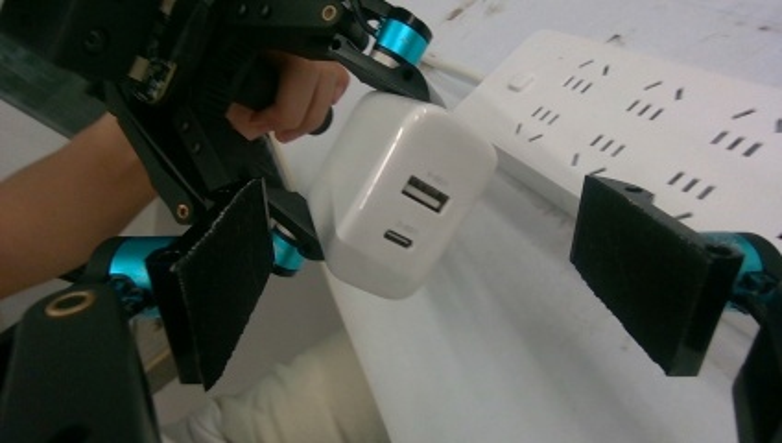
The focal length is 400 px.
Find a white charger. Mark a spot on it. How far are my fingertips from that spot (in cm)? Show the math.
Where the fingertips would meet: at (422, 244), depth ≈ 11.2 cm
White charger: at (408, 167), depth ≈ 9.3 cm
Ahead = object depth - fingertip depth = 9.3 - 11.2 = -1.9 cm
Right of the fingertips ≈ -0.5 cm
Down from the fingertips ≈ -1.9 cm
Distance = √(ahead² + right² + down²) = √((-1.9)² + (-0.5)² + (-1.9)²) = 2.7 cm
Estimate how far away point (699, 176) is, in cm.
16.8
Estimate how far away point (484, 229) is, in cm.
24.6
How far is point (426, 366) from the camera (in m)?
0.220
